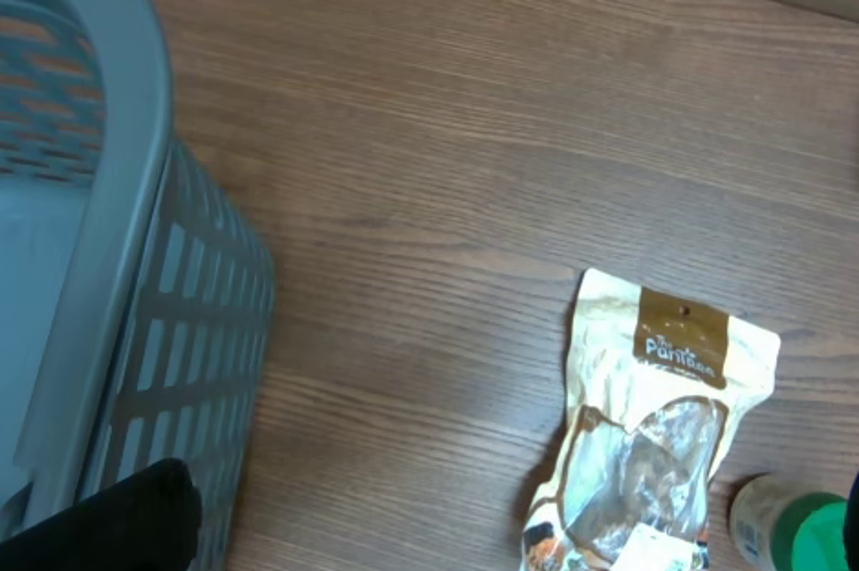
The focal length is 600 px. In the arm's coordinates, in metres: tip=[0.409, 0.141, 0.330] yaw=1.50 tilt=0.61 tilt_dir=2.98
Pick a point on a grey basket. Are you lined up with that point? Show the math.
Grey basket: pixel (32, 266)
Spot straight below the gripper: (461, 401)
Offset right in the picture ≈ -0.299 m
Offset up in the picture ≈ 0.089 m
Picture right, in the arm's axes = (cos(yaw), sin(yaw)) = (cos(1.50), sin(1.50)) = (0.071, 0.997)
Picture up, in the arm's axes = (-sin(yaw), cos(yaw)) = (-0.997, 0.071)
Move = offset right × picture right + offset up × picture up = -0.299 × (0.071, 0.997) + 0.089 × (-0.997, 0.071) = (-0.110, -0.292) m
Goal = tip + move = (0.409, 0.141) + (-0.110, -0.292) = (0.299, -0.151) m
Length of the move = √((-0.110)² + (-0.292)²) = 0.312 m
Lined up (within 0.02 m)? 0.312 ≥ 0.02, so no
